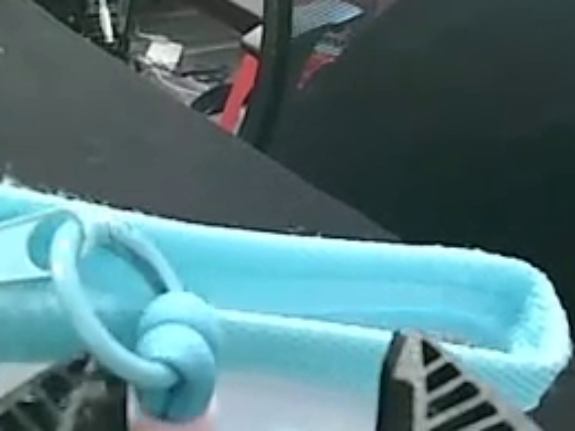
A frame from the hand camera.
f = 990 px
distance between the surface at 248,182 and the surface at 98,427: 19.4 in
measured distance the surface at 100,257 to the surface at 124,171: 17.7 in
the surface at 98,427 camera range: 4.6 in
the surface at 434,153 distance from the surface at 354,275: 26.1 in
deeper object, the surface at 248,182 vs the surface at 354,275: The surface at 248,182
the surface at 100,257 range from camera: 5.4 in
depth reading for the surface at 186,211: 22.2 in
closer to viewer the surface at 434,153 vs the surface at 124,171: The surface at 124,171
